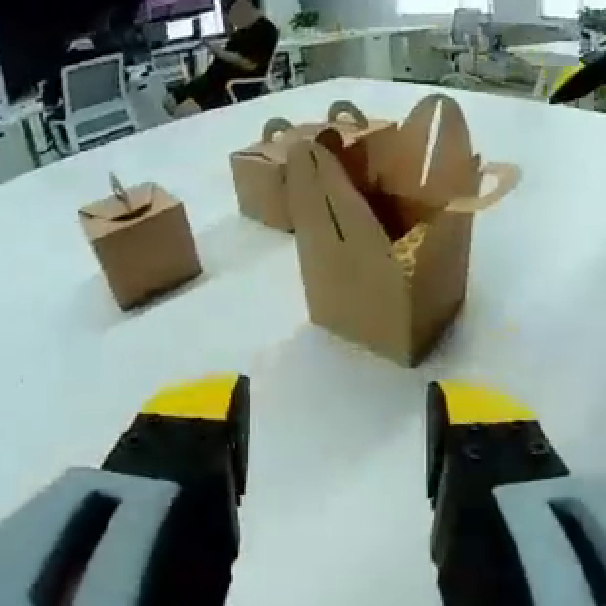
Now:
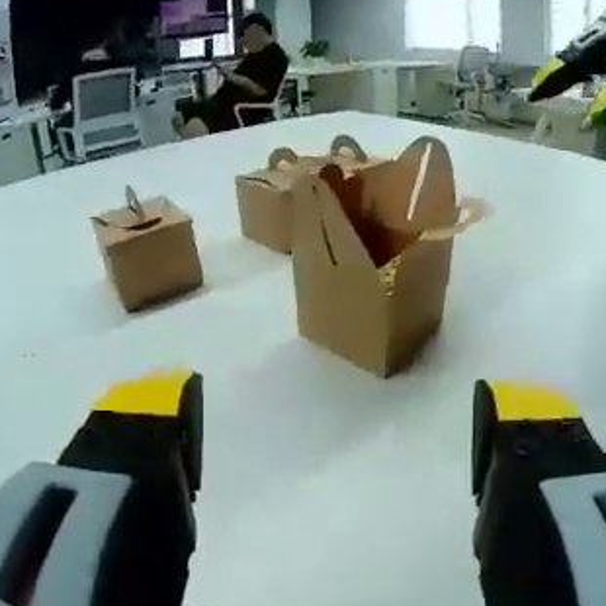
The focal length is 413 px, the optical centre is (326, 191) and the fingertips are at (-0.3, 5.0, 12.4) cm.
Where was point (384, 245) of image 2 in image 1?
[396, 216]
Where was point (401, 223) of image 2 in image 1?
[413, 191]
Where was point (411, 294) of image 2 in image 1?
[434, 273]
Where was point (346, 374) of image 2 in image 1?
[366, 363]
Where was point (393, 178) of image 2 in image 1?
[401, 143]
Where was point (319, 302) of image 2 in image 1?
[330, 283]
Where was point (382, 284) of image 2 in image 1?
[398, 261]
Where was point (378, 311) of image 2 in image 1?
[398, 294]
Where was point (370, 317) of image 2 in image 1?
[389, 300]
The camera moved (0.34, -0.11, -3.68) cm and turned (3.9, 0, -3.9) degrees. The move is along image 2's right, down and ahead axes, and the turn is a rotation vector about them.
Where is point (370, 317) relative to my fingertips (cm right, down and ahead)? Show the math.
Same point in image 1: (389, 300)
Lens distortion: too large to triangulate
Estimated depth ≈ 29.3 cm
Right of the camera ≈ 3.2 cm
Down from the camera ≈ 9.2 cm
From the fingertips = (right, down, depth) − fingertips = (3.2, 9.2, 29.3) − (-0.3, 5.0, 12.4) = (3.5, 4.2, 16.9) cm
Would the fingertips close on that exact spot? no
